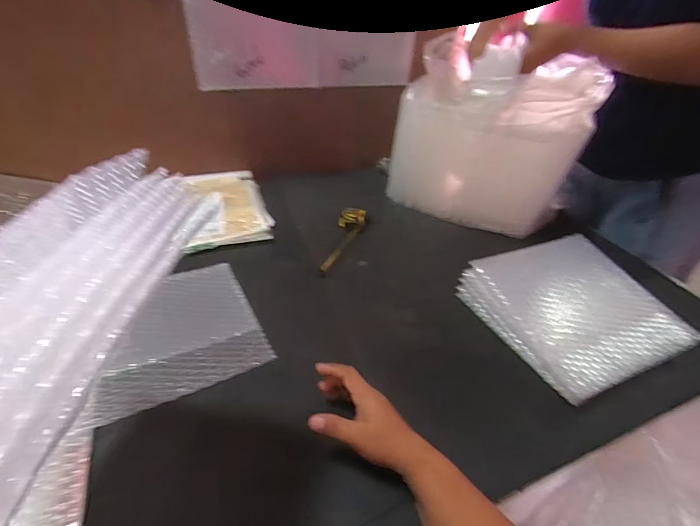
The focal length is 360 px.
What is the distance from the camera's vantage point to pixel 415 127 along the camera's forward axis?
2.381 ft

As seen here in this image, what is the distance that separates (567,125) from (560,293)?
0.29 metres

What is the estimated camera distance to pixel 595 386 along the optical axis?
1.453ft

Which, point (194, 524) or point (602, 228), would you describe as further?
point (602, 228)

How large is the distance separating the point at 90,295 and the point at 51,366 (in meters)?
0.04

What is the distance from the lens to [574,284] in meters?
0.54

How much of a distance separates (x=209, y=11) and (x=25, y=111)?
384mm

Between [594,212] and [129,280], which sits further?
[594,212]

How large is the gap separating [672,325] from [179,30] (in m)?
1.00

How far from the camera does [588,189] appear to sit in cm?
78.5

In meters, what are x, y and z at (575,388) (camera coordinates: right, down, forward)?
(0.280, 0.155, 0.444)

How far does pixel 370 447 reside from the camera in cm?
35.9

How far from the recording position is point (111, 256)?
0.603ft

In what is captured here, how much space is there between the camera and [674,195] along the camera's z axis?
59.4cm

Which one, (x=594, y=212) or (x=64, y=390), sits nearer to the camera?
(x=64, y=390)

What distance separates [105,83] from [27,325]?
771mm

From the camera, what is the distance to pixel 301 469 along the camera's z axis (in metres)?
0.38

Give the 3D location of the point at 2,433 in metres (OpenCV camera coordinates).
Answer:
(-0.120, 0.059, 0.124)

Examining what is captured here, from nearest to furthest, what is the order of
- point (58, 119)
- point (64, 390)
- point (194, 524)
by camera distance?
1. point (64, 390)
2. point (194, 524)
3. point (58, 119)

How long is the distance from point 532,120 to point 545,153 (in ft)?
0.21

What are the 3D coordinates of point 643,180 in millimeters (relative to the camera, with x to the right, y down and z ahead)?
(537, -150, 658)

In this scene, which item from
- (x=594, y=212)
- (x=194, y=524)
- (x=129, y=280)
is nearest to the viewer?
(x=129, y=280)

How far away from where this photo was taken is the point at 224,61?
0.72 meters
